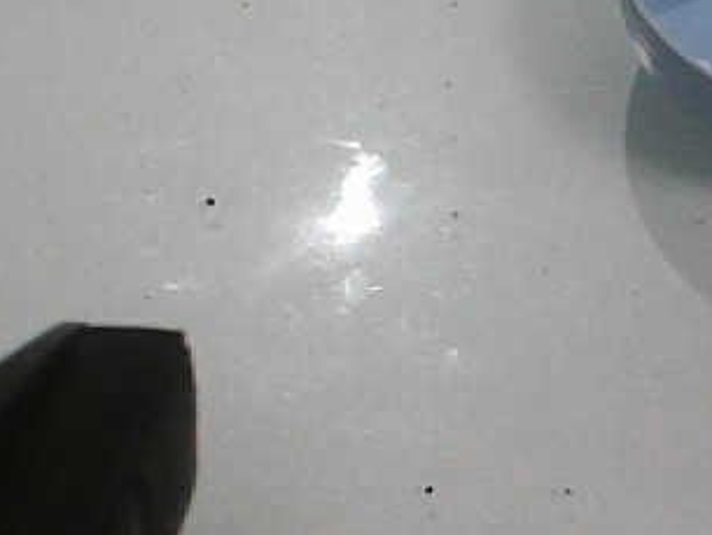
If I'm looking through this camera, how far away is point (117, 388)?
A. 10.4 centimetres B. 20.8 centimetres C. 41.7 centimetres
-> A
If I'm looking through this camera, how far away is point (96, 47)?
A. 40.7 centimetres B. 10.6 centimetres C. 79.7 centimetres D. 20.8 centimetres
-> A
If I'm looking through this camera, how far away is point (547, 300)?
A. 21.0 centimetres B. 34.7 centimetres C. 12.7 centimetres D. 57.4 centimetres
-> B
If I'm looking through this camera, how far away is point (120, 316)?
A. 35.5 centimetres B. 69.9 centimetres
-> A
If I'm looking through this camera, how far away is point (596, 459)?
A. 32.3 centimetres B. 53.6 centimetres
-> A
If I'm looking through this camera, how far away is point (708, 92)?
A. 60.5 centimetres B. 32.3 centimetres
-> B
